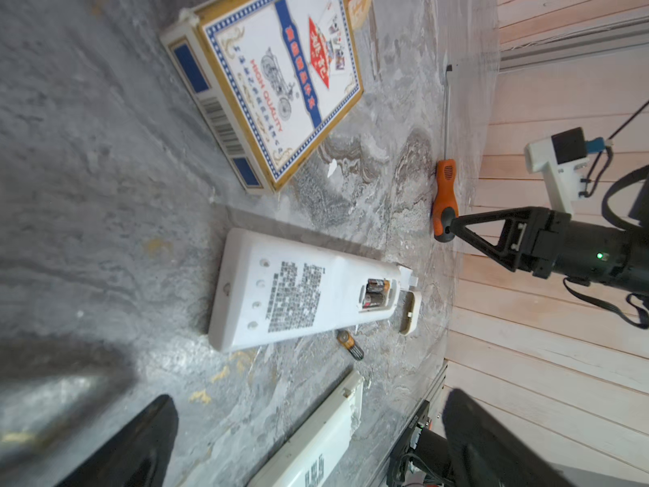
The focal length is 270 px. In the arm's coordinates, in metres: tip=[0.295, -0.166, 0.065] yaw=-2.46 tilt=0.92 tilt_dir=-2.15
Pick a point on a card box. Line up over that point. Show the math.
Card box: pixel (278, 84)
Spot straight below the gripper: (213, 351)
Offset right in the image ≈ 0.023 m
Offset up in the image ≈ 0.106 m
Image right, in the arm's axes = (cos(yaw), sin(yaw)) = (cos(-2.46), sin(-2.46)) = (-0.777, -0.630)
Image up, in the arm's axes = (-sin(yaw), cos(yaw)) = (0.630, -0.777)
Move = offset right × image right + offset up × image up = 0.023 × (-0.777, -0.630) + 0.106 × (0.630, -0.777) = (0.049, -0.097) m
Goal = tip + move = (0.295, -0.166) + (0.049, -0.097) = (0.344, -0.263) m
Length of the move = √(0.049² + (-0.097)²) = 0.109 m
Already lined up (within 0.02 m)? 0.109 ≥ 0.02, so no
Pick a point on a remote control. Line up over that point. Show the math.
Remote control: pixel (298, 291)
Spot straight below the gripper: (213, 351)
Offset right in the image ≈ 0.038 m
Offset up in the image ≈ 0.020 m
Image right, in the arm's axes = (cos(yaw), sin(yaw)) = (cos(-2.46), sin(-2.46)) = (-0.777, -0.630)
Image up, in the arm's axes = (-sin(yaw), cos(yaw)) = (0.630, -0.777)
Move = offset right × image right + offset up × image up = 0.038 × (-0.777, -0.630) + 0.020 × (0.630, -0.777) = (-0.017, -0.039) m
Goal = tip + move = (0.295, -0.166) + (-0.017, -0.039) = (0.278, -0.205) m
Length of the move = √((-0.017)² + (-0.039)²) = 0.043 m
Already lined up (within 0.02 m)? 0.043 ≥ 0.02, so no
